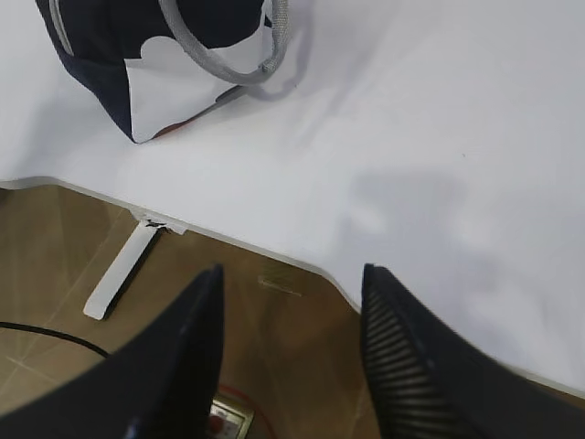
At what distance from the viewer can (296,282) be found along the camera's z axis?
1.309m

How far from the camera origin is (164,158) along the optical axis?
0.492 meters

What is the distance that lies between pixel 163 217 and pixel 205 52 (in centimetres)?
16.8

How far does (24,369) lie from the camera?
3.901 ft

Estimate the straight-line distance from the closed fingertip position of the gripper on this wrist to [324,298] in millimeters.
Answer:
1181

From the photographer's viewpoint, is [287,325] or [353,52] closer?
[353,52]

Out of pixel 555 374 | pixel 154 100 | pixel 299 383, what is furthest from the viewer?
pixel 299 383

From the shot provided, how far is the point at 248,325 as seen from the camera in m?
1.244

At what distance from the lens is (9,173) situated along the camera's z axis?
1.637 feet

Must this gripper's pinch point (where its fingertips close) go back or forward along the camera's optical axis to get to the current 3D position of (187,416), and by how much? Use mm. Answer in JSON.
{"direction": "back", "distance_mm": 37}

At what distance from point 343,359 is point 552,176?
0.878 metres

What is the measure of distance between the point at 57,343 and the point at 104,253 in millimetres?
276

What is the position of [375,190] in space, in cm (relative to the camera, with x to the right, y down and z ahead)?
(8.0, -1.2, 44.3)

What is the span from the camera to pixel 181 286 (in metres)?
1.305

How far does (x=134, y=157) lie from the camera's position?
495 mm

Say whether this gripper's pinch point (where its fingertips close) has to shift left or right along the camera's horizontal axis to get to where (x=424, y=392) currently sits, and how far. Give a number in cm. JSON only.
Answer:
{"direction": "right", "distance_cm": 2.2}

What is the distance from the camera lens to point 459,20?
565 mm

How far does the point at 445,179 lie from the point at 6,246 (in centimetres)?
143.0

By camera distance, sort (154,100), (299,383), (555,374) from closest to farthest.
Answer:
1. (555,374)
2. (154,100)
3. (299,383)

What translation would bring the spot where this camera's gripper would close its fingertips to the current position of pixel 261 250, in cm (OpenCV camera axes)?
(-3.0, 2.0, 30.4)

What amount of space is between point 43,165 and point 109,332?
865 millimetres

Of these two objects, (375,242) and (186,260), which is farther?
(186,260)

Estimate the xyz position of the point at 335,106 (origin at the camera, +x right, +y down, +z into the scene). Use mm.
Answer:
(46, -109, 509)

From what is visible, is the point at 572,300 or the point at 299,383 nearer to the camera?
the point at 572,300

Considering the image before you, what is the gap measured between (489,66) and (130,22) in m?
0.387

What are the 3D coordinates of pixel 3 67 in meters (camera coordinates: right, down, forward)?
(-0.385, -0.179, 0.597)

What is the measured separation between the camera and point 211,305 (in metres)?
0.102
